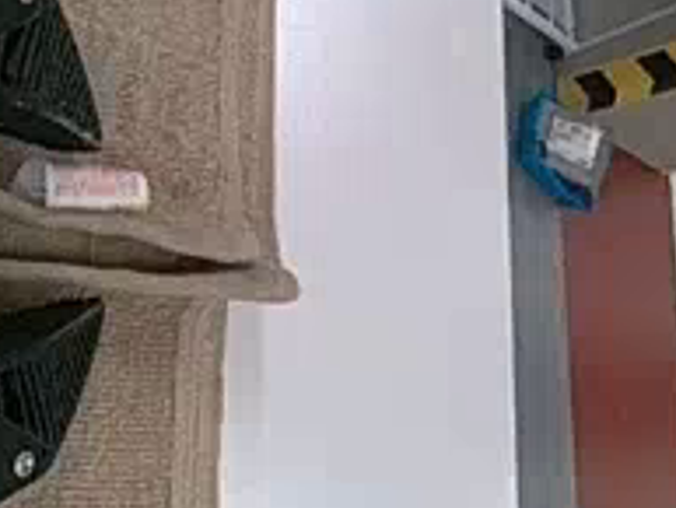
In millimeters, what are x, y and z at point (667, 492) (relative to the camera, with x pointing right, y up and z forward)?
(1048, -757, 2407)

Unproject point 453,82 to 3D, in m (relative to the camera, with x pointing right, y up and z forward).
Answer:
(0.057, 0.085, 0.370)

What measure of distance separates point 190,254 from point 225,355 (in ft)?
0.125

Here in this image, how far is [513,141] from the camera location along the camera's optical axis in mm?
1994

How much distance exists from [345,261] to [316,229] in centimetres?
1.8

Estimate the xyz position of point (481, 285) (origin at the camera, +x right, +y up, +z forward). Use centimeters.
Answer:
(6.9, -1.5, 36.3)

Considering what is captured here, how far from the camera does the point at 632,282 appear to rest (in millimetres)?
2430

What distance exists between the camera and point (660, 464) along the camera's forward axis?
239.2cm

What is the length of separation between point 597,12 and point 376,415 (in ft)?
6.891

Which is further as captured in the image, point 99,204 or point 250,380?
point 250,380

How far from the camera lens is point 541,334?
197.5cm

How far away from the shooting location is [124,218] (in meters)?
0.218

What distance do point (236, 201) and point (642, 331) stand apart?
2420 mm

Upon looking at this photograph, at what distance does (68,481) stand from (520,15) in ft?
6.485

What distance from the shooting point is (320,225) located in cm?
29.4

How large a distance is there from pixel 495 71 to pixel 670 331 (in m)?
2.492

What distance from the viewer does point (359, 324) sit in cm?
30.2

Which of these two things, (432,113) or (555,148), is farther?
(555,148)

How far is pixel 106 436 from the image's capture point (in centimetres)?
22.2

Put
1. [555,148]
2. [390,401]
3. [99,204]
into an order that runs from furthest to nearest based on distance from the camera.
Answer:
[555,148] > [390,401] > [99,204]

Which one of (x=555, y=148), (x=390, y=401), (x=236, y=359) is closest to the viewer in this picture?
(x=236, y=359)

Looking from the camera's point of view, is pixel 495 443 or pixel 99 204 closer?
pixel 99 204

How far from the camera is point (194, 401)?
0.241 metres
